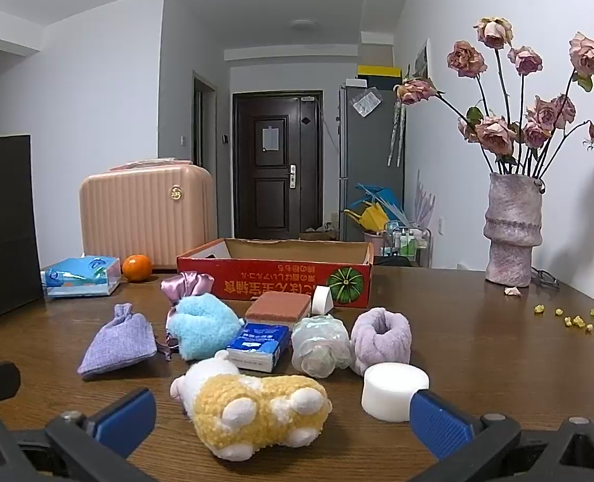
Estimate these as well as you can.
Looking through the camera, point [347, 111] is about three hundred twenty-two centimetres away.
The distance from point [347, 474] to point [347, 111] is three hundred twenty-seven centimetres.
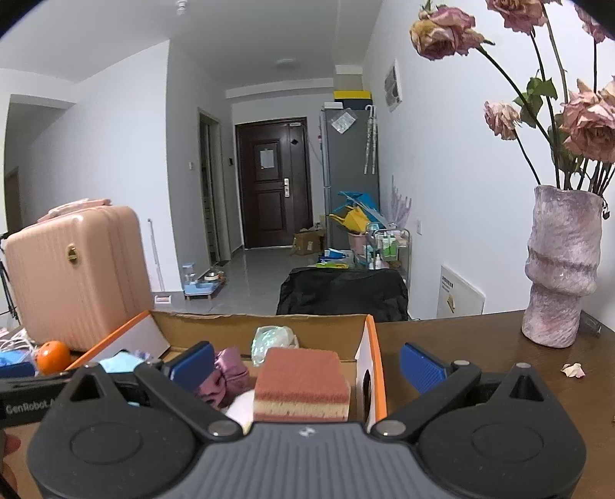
Looking through the camera, point [165, 302] is about two hundred sixty-three centimetres away.
The distance from point [80, 318] to point [257, 47] is three hundred thirty-seven centimetres.
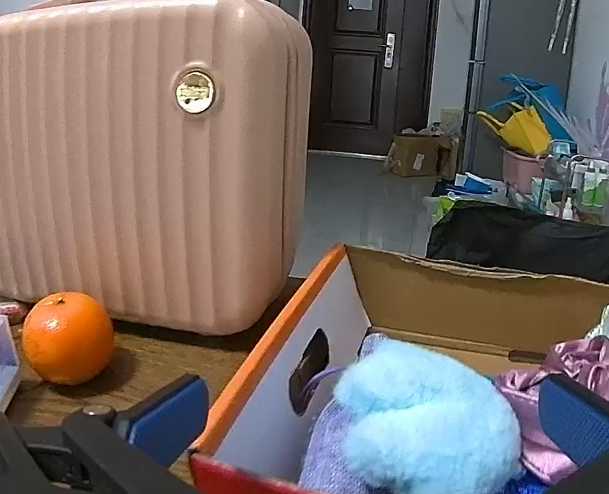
Looking through the camera, point [128, 390] is about thirty-one centimetres away.
The distance from point [244, 24] to point [122, 51] is eight centimetres.
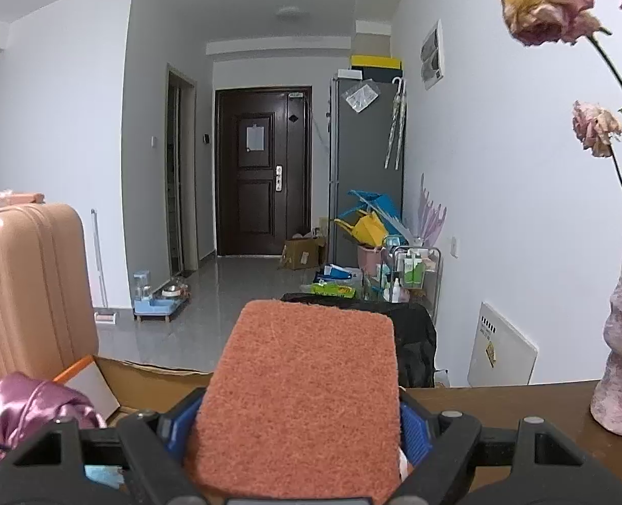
Looking through the camera, point [442, 7] is about one hundred fifty-nine centimetres away.
The distance from point [240, 202] to point [483, 126] is three hundred sixty-four centimetres.
